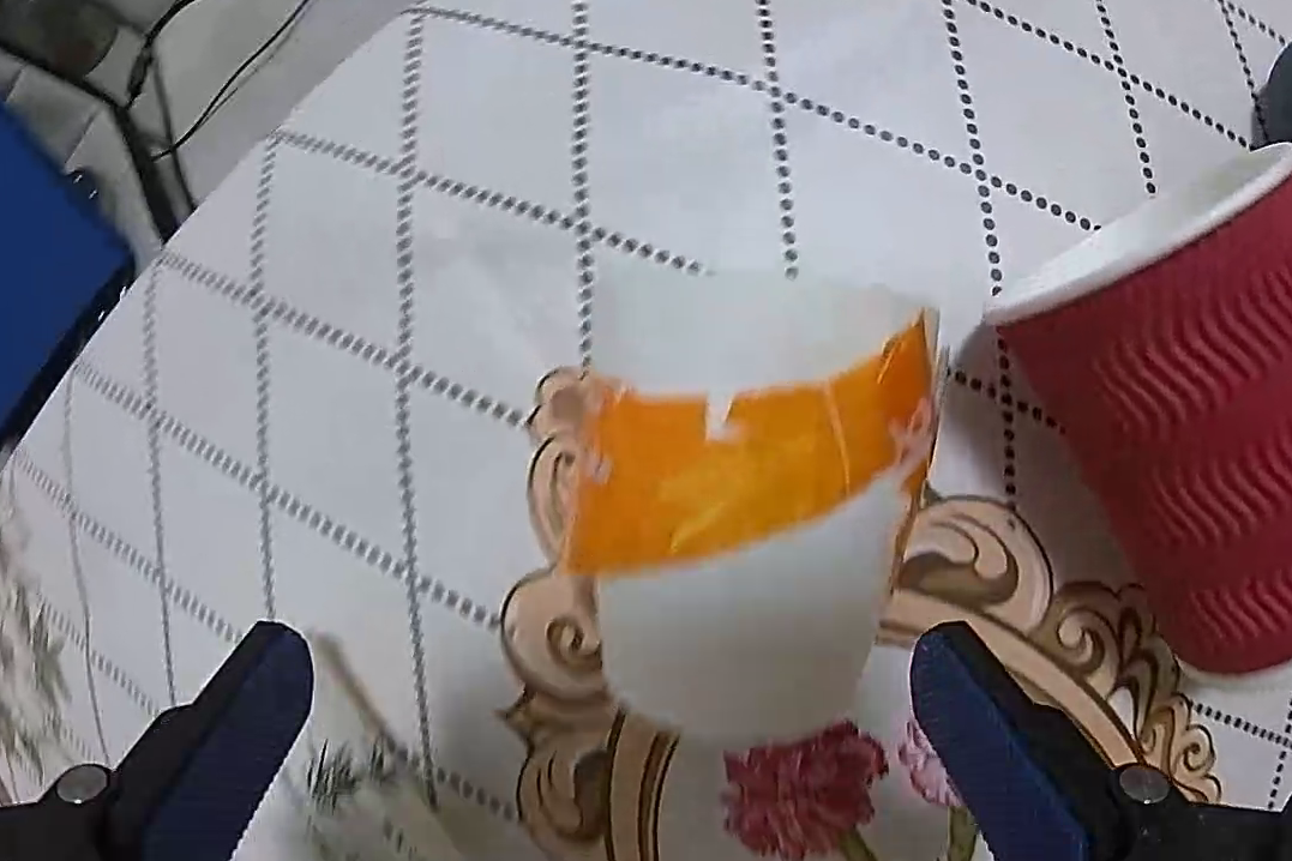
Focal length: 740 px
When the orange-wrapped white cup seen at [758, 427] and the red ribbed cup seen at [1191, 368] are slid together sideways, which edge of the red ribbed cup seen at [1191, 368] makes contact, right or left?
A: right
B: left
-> B
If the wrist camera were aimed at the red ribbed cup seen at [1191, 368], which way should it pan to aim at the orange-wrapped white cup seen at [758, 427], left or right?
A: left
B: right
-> A
